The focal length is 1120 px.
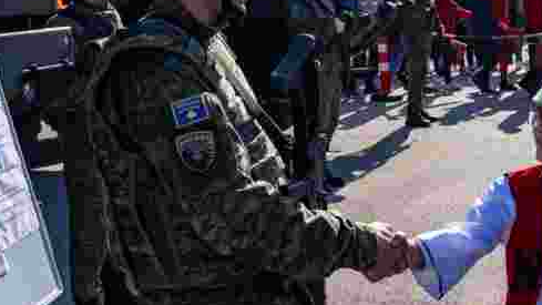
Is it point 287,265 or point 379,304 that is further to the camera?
point 379,304

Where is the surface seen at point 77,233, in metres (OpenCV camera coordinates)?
(-0.91, 0.38, 5.33)

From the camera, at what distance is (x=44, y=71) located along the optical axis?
5627 millimetres

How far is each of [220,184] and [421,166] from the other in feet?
24.7

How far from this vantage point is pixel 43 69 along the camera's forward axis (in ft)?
18.4

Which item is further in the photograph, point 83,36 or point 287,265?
point 83,36

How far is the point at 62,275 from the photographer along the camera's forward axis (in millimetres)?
6842

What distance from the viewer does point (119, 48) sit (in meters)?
2.56

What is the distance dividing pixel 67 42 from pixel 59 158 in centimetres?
486

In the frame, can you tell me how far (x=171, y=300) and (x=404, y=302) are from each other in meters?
3.58

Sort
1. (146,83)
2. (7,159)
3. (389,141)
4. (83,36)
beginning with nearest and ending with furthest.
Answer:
(146,83)
(7,159)
(83,36)
(389,141)

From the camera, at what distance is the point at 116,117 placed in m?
2.58

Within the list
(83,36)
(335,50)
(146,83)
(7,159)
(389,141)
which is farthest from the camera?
(389,141)

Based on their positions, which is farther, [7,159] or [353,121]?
[353,121]

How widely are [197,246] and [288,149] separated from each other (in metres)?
0.57

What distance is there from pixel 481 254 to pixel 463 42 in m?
14.1

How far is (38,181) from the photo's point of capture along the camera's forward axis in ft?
31.9

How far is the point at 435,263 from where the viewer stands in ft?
9.63

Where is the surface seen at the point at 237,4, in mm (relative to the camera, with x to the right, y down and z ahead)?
(-82, -364, 2754)

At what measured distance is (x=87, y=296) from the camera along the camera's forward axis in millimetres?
5491

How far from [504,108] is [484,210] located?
1103 centimetres

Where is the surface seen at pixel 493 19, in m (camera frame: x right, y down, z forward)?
(3.22, -1.92, 15.94)

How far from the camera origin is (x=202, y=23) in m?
2.72
